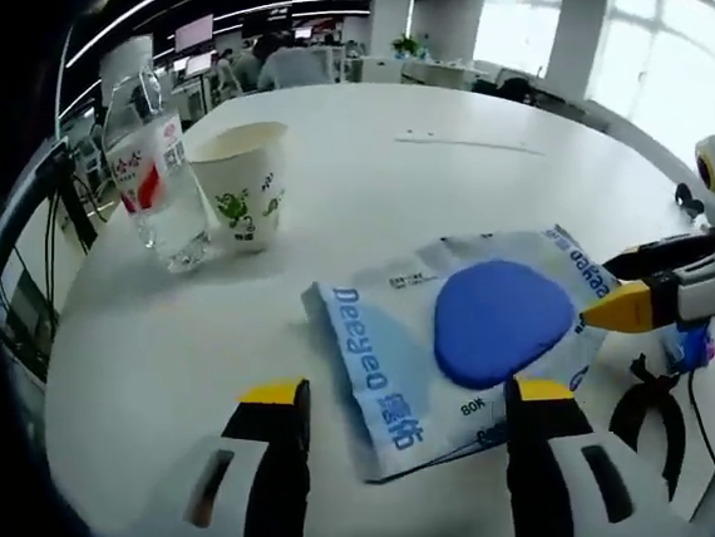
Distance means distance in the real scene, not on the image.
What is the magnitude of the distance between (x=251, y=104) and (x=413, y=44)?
10.111 feet

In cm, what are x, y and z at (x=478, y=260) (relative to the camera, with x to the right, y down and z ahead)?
(8.2, -0.6, 16.8)

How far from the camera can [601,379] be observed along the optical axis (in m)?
0.109

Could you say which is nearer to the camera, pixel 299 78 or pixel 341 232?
pixel 341 232

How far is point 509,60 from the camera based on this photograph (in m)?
2.359

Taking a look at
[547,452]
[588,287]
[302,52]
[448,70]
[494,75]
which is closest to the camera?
[547,452]

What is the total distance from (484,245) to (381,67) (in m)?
3.073

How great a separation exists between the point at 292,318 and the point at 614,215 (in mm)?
439

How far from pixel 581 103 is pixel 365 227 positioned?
9.943 feet

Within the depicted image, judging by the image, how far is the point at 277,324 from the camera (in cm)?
15.4

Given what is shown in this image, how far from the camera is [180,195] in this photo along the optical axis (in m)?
0.144

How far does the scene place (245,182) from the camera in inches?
5.83

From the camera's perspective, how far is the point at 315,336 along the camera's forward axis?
0.148 meters

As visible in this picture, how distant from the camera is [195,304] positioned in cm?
16.3

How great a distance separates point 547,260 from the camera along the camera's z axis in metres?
0.166

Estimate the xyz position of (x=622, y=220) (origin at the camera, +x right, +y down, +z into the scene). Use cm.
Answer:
(39.1, -7.6, 24.2)

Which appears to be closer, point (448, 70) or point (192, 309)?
point (192, 309)
